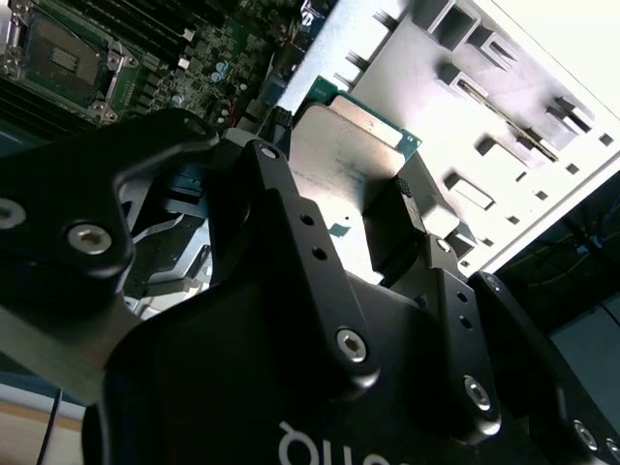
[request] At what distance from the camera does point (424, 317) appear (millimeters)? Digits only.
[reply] 96
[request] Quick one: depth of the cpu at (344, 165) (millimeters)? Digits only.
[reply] 147
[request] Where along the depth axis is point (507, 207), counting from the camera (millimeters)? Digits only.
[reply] 440
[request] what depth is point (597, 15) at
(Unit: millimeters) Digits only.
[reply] 323
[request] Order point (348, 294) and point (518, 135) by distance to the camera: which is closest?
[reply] point (348, 294)
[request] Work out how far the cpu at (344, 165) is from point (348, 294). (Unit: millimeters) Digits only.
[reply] 79
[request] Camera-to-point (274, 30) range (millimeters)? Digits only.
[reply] 265
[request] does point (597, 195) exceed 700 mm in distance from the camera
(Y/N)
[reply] Y
